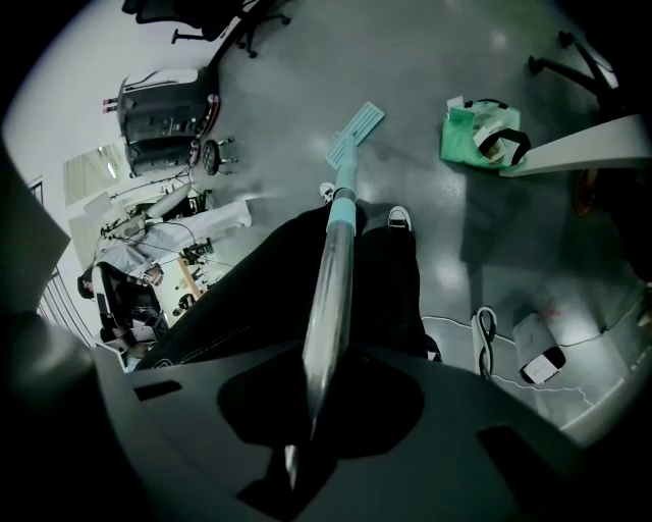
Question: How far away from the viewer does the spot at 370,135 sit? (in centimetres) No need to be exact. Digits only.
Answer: 54

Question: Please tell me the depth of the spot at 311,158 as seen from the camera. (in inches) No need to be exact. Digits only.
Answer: 29

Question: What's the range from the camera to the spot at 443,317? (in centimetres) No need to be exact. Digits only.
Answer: 66

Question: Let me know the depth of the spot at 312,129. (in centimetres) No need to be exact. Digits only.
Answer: 67

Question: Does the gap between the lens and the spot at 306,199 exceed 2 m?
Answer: No.

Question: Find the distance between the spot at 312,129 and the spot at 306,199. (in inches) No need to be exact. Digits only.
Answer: 15

